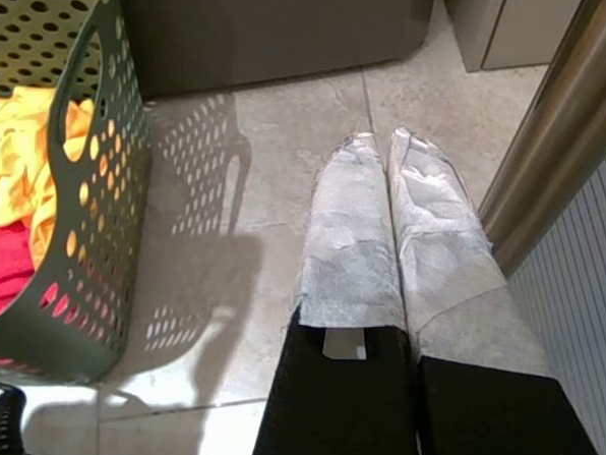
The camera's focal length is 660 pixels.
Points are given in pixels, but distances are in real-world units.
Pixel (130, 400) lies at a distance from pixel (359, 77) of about 18.4 in.
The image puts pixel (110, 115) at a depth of 21.8 in.
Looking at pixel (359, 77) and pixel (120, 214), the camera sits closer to pixel (120, 214).
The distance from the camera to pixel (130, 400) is 27.6 in.
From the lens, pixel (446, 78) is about 32.7 in away.
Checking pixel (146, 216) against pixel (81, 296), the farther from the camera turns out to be pixel (146, 216).
